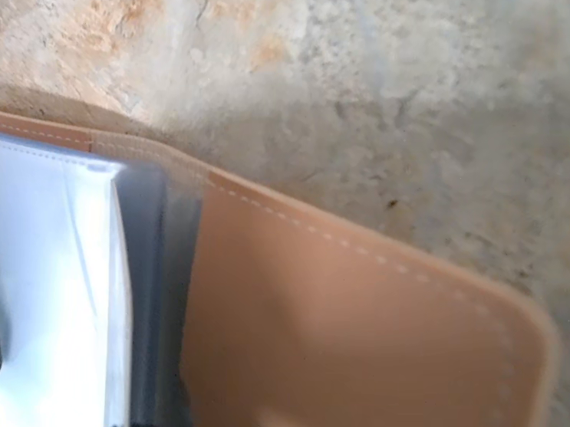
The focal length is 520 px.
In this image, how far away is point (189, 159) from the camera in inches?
4.76

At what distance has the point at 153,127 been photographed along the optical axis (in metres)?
0.123

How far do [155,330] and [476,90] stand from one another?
0.272 feet

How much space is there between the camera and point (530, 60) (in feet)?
0.310

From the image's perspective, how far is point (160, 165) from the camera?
0.124m

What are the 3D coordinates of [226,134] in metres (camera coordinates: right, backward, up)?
(-0.014, -0.116, 0.016)

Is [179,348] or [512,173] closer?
[512,173]

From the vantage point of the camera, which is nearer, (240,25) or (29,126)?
(240,25)

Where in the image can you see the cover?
(357, 346)

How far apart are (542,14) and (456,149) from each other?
2.3 cm

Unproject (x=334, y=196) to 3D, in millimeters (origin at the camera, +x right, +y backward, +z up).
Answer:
(9, -111, 3)

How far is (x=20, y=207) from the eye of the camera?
137 mm

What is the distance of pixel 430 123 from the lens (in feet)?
0.334

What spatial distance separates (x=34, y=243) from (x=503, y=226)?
11.3 cm

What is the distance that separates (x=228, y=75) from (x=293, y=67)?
1.5 centimetres

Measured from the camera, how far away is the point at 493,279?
105 mm

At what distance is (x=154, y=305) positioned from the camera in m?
0.126
